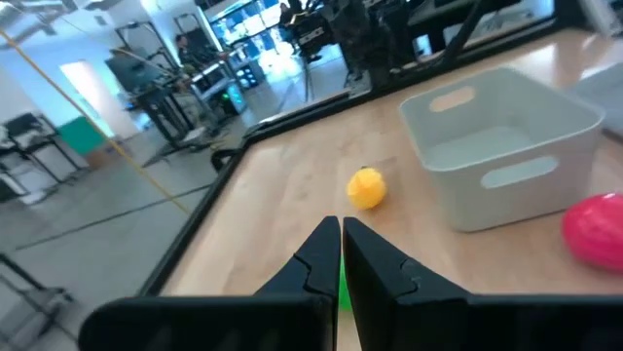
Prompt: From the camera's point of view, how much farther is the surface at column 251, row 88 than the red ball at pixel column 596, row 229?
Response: 4964 mm

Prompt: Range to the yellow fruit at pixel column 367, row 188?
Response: 373 mm

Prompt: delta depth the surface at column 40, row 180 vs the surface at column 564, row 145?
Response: 4811 mm

